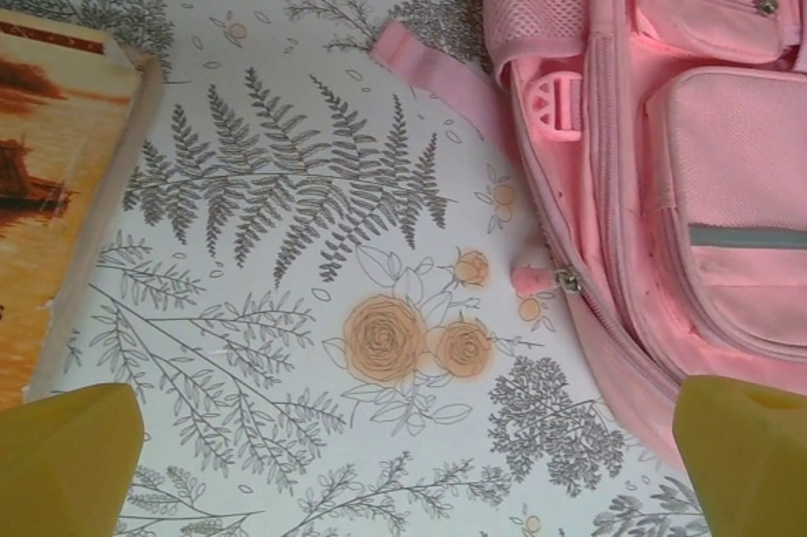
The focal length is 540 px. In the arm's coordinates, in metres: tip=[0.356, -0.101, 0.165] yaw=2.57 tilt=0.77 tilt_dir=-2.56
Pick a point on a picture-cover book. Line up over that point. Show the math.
Picture-cover book: pixel (21, 195)
Where the gripper would land: (277, 366)
Offset right in the picture ≈ -0.094 m
Offset up in the picture ≈ 0.061 m
Picture right, in the arm's axes = (cos(yaw), sin(yaw)) = (cos(2.57), sin(2.57)) = (-0.841, 0.541)
Picture up, in the arm's axes = (-sin(yaw), cos(yaw)) = (-0.541, -0.841)
Move = offset right · picture right + offset up · picture up = -0.094 · (-0.841, 0.541) + 0.061 · (-0.541, -0.841) = (0.046, -0.102) m
Goal = tip + move = (0.356, -0.101) + (0.046, -0.102) = (0.402, -0.203) m
Length of the move = √(0.046² + (-0.102)²) = 0.112 m
Lined up already (within 0.02 m)? 0.112 ≥ 0.02, so no
